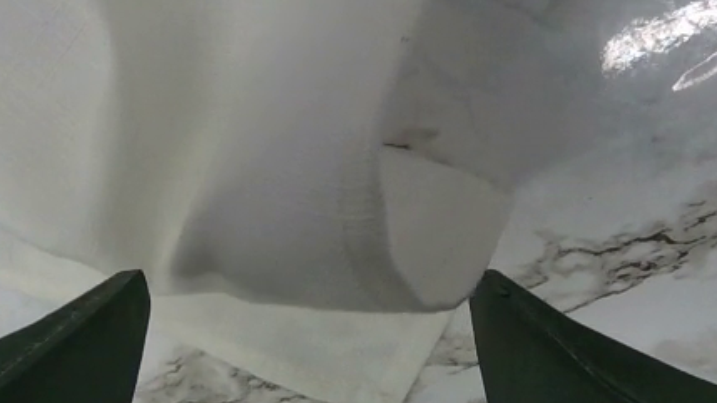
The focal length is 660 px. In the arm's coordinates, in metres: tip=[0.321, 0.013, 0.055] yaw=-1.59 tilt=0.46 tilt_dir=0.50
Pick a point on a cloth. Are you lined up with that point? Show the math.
Cloth: pixel (104, 25)
Where the gripper would land: (347, 202)
Error right in the image ≈ -0.064 m
Error up in the image ≈ 0.049 m
Image right, in the arm's axes = (cos(yaw), sin(yaw)) = (cos(-1.59), sin(-1.59)) = (-0.019, -1.000)
Image up, in the arm's axes = (-sin(yaw), cos(yaw)) = (1.000, -0.019)
Move = error right * image right + error up * image up = -0.064 * (-0.019, -1.000) + 0.049 * (1.000, -0.019) = (0.050, 0.063) m
Target = tip + move = (0.321, 0.013) + (0.050, 0.063) = (0.371, 0.076) m
Length of the move = sqrt(0.050^2 + 0.063^2) = 0.080 m
Lined up (within 0.02 m)? 0.080 >= 0.02, so no
